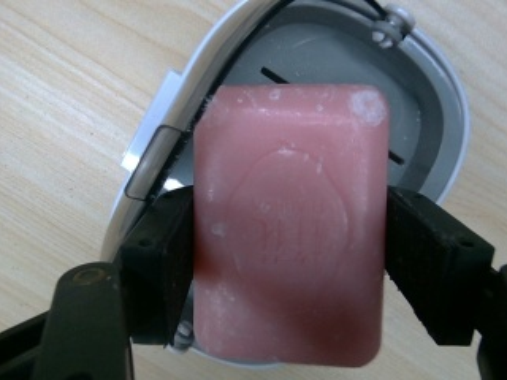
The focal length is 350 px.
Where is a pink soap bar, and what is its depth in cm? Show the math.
Position in the image: (292, 140)
Edges: (194, 224), (383, 225)
Size in pixels = sqrt((383 - 194)^2 + (225 - 224)^2) = 189 px
Real size ≈ 4.6 cm
Depth = focal length * real size / size in pixels = 350 * 4.6 / 189 = 8.5 cm
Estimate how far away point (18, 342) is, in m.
0.062
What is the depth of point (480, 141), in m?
0.144
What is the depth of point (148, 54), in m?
0.148
